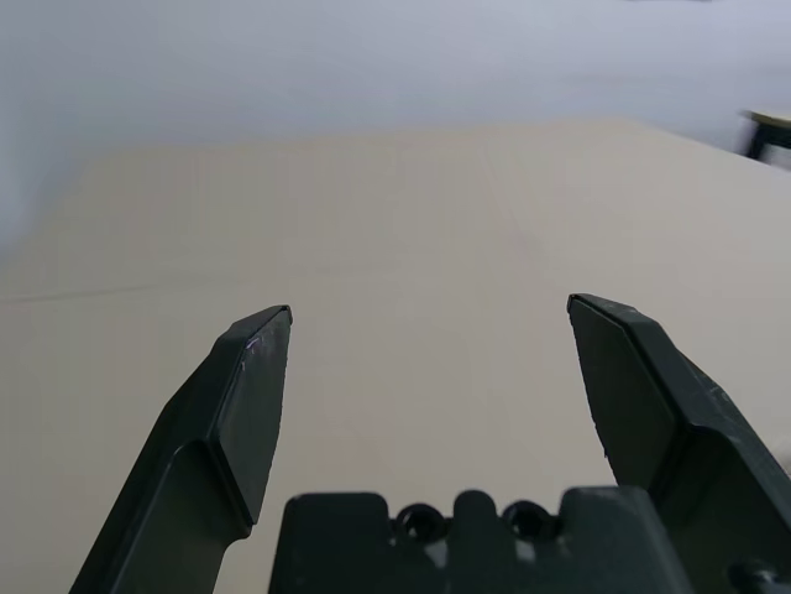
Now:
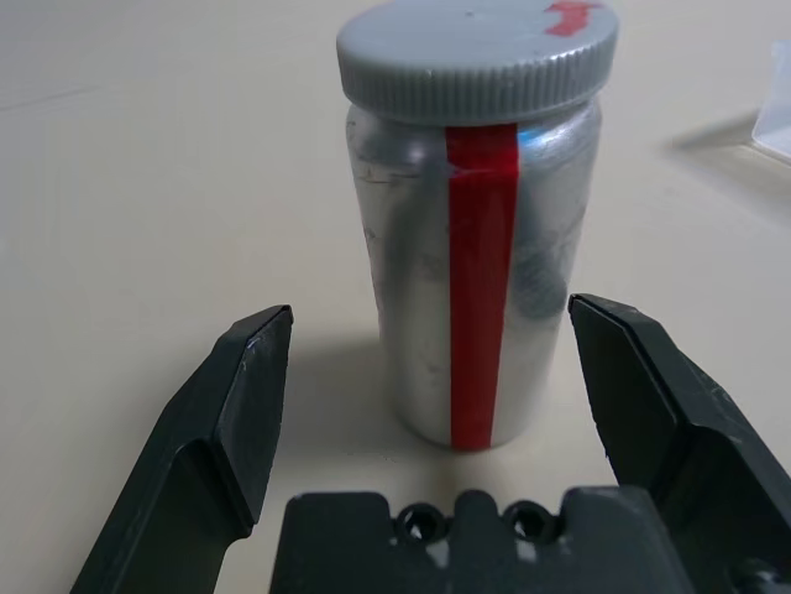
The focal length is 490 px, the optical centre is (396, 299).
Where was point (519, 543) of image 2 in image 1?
on the gripper
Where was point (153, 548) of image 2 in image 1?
on the gripper
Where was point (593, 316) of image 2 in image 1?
on the gripper
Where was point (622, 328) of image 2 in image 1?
on the gripper
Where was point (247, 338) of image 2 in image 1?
on the gripper
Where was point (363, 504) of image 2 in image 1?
on the gripper
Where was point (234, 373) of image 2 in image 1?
on the gripper
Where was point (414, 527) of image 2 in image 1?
on the gripper
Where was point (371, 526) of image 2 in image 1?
on the gripper
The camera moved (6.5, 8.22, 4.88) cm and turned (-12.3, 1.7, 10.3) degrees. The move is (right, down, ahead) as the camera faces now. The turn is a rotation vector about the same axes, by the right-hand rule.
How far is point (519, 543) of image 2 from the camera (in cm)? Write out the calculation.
Same point in image 1: it moves with the camera, so can't triangulate
Estimated depth ~ 5.9 cm
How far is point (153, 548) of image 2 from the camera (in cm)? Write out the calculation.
Same point in image 1: it moves with the camera, so can't triangulate
Estimated depth ~ 6.8 cm
